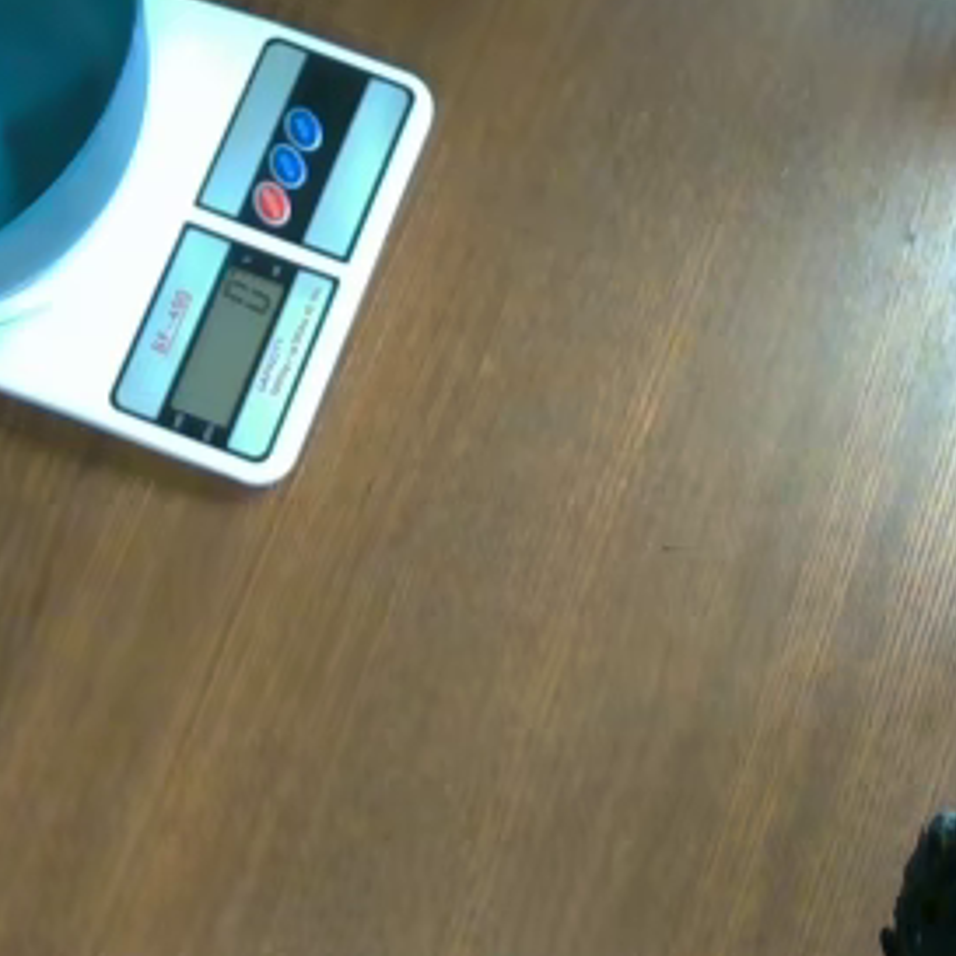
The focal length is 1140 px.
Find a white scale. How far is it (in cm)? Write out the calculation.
Location: (173, 337)
Endpoints: (63, 412), (219, 7)
Size in pixels = √((219 - 63)² + (412 - 7)²) = 434 px
Real size ≈ 15.3 cm
Distance from the camera = focal length · real size / size in pixels = 1140 · 15.3 / 434 = 40.2 cm
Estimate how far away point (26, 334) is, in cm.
37.4
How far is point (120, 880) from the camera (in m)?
0.359
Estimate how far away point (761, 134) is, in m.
0.398
